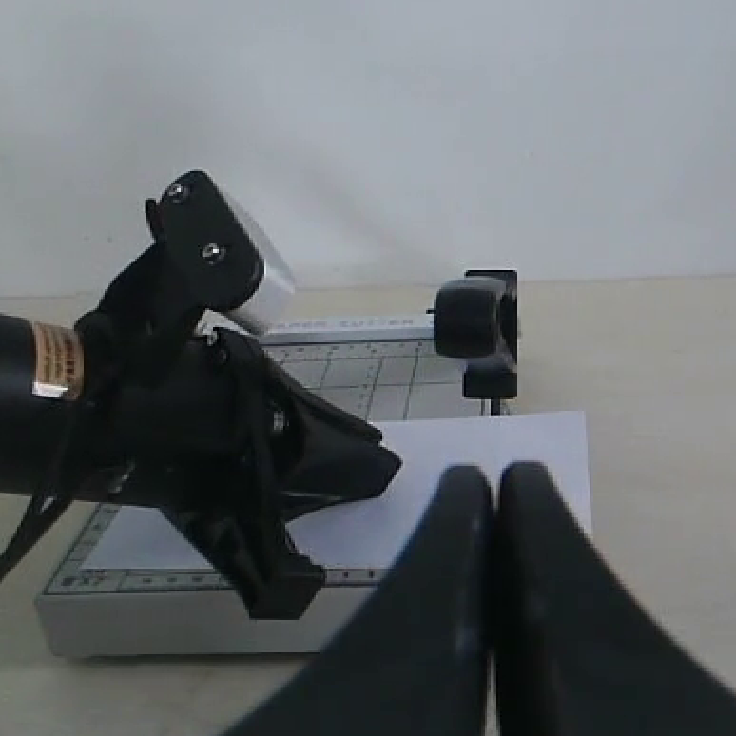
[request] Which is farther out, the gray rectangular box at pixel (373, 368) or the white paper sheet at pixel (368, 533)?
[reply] gray rectangular box
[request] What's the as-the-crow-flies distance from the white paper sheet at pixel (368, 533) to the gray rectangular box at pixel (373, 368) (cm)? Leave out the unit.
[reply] 13.9
